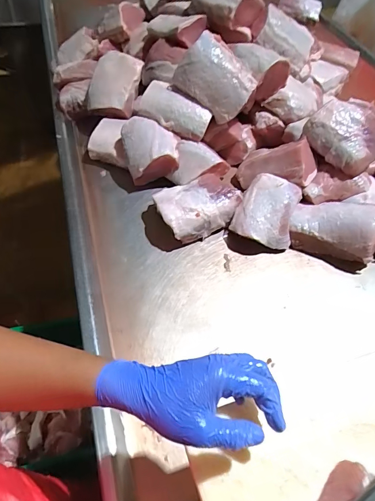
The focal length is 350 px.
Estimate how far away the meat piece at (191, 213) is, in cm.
74.7
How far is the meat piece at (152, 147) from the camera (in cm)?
80.5
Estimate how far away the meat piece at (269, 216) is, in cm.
74.2
